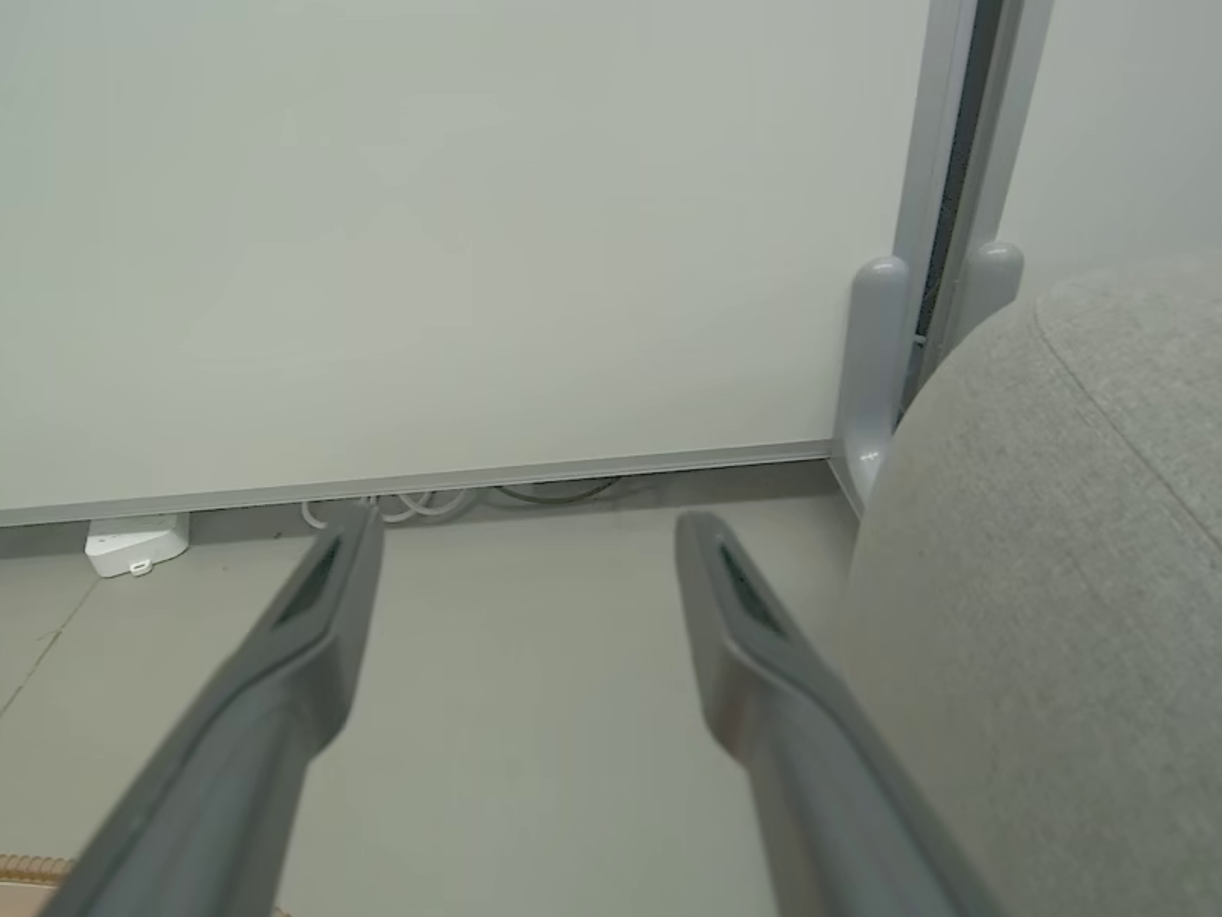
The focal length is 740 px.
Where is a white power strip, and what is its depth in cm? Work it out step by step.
Location: (132, 544)
Endpoints: (84, 550), (188, 541)
Size in the image = sqrt((188 - 84)^2 + (550 - 541)^2) = 104 px
Real size ≈ 10.0 cm
Distance from the camera = focal length * real size / size in the image = 740 * 10.0 / 104 = 71.2 cm
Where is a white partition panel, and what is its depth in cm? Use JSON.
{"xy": [251, 225], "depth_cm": 53.8}
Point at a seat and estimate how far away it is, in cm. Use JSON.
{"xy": [1209, 560], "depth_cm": 18.2}
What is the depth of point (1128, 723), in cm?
18.3
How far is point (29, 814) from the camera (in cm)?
54.3
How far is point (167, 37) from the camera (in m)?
0.461
